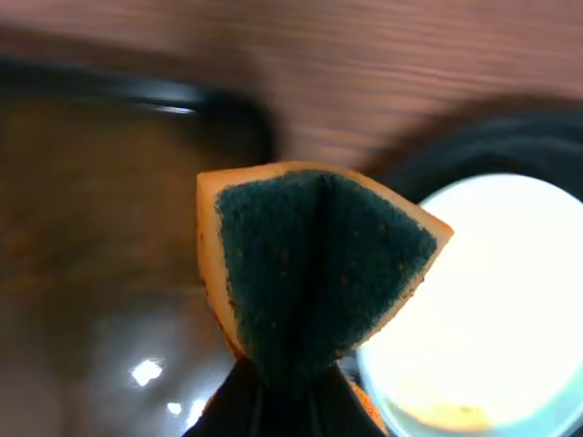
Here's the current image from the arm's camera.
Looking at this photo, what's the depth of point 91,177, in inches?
8.4 in
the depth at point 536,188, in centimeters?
25.1 cm
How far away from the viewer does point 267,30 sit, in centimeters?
22.9 cm
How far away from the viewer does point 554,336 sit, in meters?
0.265 m
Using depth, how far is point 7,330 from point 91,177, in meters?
0.095 m
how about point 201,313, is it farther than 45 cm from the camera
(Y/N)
N
